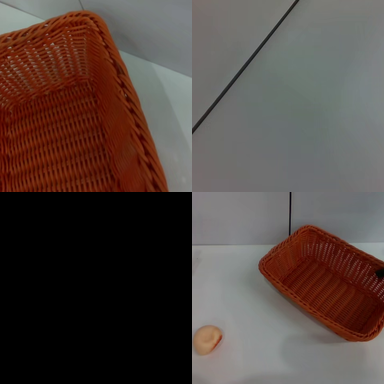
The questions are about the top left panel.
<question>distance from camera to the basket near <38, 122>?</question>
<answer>about 33 centimetres</answer>
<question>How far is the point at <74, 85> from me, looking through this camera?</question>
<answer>about 34 centimetres</answer>
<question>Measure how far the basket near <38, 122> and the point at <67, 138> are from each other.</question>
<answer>about 5 centimetres</answer>
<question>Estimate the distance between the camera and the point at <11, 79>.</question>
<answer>about 32 centimetres</answer>
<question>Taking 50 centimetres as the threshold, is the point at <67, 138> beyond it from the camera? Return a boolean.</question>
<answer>false</answer>
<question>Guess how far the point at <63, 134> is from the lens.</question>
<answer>about 31 centimetres</answer>
